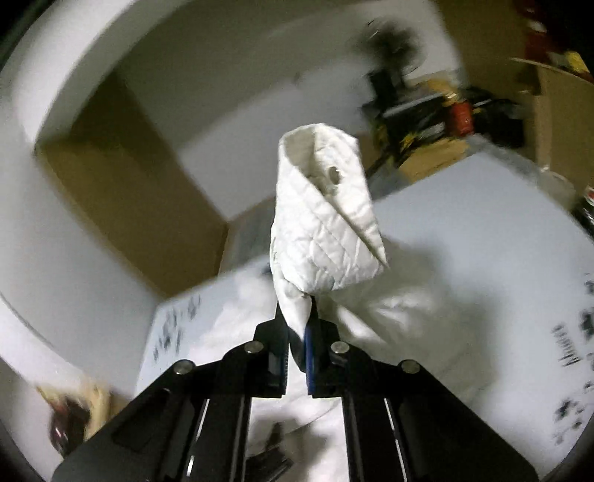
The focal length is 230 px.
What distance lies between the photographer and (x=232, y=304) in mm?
580

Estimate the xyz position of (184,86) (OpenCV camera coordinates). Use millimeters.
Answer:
(-801, -1107, 1149)

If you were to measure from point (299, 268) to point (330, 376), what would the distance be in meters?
0.046

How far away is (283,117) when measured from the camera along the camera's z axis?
140.6 cm

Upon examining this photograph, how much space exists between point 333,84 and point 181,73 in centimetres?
107.3

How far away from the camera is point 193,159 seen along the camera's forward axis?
1.512 metres

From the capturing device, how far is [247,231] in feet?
5.500

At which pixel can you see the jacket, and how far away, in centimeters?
(389,315), 37.5 centimeters

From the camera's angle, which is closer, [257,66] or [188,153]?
[257,66]

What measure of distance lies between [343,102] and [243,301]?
4.842ft

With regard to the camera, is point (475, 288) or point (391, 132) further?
point (391, 132)

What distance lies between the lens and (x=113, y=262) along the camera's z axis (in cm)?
70.3

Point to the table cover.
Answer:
(519, 241)

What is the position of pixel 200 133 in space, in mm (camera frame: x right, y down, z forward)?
(-717, -815, 1394)

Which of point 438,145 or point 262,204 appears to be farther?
point 262,204

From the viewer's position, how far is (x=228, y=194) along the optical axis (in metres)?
1.744

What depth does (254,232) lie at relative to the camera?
1618mm

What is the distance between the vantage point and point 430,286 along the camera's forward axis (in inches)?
14.53

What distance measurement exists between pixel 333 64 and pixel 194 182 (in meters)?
1.368
